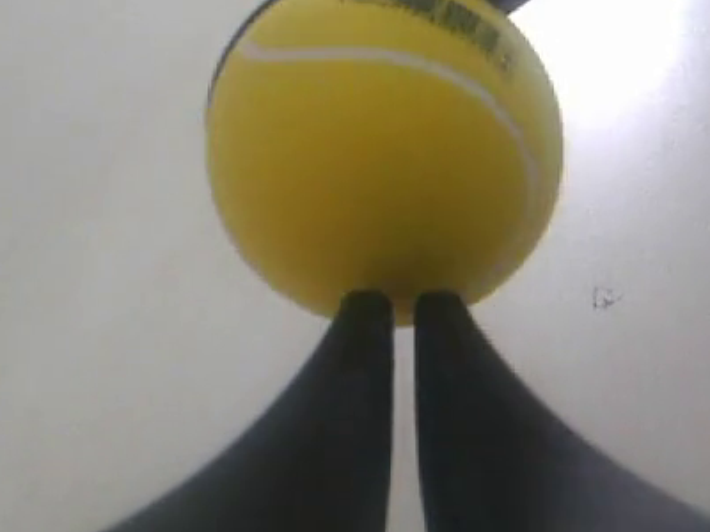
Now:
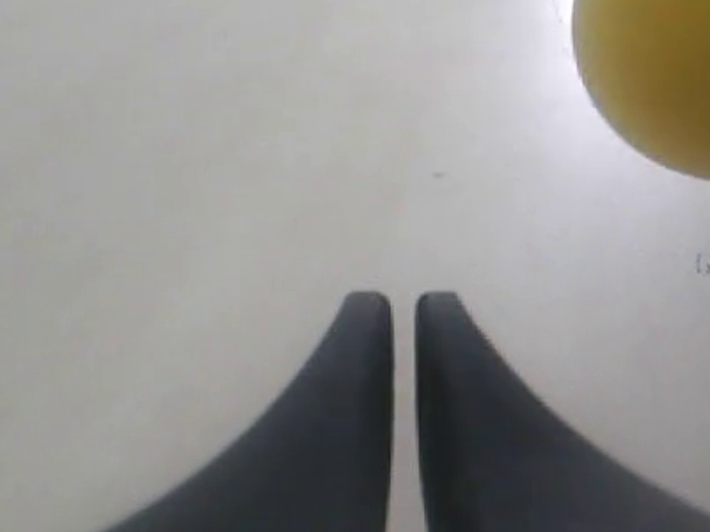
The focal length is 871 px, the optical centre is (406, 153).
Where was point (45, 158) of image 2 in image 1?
out of view
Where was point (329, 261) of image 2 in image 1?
[208, 303]
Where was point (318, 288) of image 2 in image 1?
[194, 334]
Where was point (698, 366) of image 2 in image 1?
[592, 410]
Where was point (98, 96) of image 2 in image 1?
out of view
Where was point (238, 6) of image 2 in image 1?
[129, 22]
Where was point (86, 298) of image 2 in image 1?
out of view
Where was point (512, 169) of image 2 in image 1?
hidden
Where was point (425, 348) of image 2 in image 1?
on the gripper
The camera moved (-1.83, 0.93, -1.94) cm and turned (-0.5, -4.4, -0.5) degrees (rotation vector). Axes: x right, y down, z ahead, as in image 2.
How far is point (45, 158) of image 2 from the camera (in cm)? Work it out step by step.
Match in image 1: out of view, so can't triangulate
Depth by eye ≈ 43.1 cm
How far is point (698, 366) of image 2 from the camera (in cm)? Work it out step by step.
Match in image 1: (592, 410)
Lens distortion: small
Without the rotation = (592, 410) rotated by (0.5, 4.4, 0.5) degrees = (660, 409)
Disparity in y = 409 − 366 = 43 px
Pixels from centre = 409 − 153 = 256 px
Depth = (focal length × move down − pixels from centre × move ahead) ÷ disparity = (871 × 0.93 − 256 × (-1.94)) ÷ 43 = (810.03 − (-496.64)) ÷ 43 = 1306.67 ÷ 43 = 30.4 cm
